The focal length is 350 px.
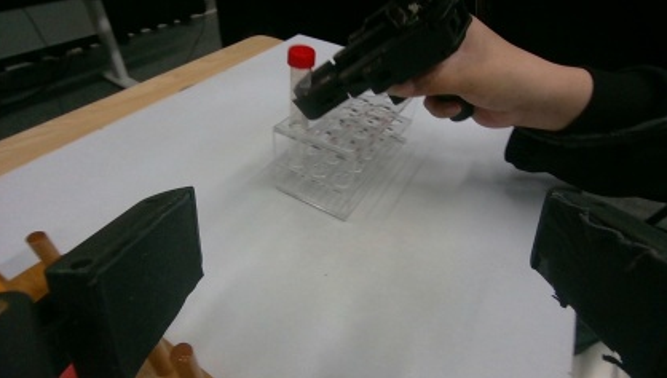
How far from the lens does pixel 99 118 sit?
1.468ft

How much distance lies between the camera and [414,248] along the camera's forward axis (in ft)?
0.991

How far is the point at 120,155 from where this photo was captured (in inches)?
14.41

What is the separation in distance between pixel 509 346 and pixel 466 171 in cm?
19.5

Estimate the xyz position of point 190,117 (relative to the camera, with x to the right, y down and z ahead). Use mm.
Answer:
(-177, -89, 429)

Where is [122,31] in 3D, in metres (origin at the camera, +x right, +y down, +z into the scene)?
(-1.263, -0.944, 2.054)

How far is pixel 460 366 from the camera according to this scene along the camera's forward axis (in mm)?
231

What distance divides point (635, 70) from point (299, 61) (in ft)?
0.892

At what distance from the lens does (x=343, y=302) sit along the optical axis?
0.260m

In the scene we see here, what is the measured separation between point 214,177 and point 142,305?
29.7 centimetres

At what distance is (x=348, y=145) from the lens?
28.9cm

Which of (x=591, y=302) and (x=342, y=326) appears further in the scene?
(x=342, y=326)

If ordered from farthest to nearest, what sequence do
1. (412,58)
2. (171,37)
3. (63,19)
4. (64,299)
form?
(171,37) → (63,19) → (412,58) → (64,299)

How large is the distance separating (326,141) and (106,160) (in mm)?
241

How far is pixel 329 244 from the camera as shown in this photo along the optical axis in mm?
298

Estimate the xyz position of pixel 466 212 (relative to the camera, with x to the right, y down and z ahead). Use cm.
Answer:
(13.0, 2.3, 33.8)

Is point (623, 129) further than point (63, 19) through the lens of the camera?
No

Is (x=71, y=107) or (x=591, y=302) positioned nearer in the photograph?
(x=591, y=302)

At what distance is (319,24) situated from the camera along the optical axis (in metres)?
1.226

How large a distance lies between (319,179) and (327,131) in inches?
1.67

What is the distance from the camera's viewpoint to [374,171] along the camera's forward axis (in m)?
0.374

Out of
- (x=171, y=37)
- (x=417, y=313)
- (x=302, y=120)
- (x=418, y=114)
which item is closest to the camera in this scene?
(x=417, y=313)

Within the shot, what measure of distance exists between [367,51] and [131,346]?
26.3 centimetres
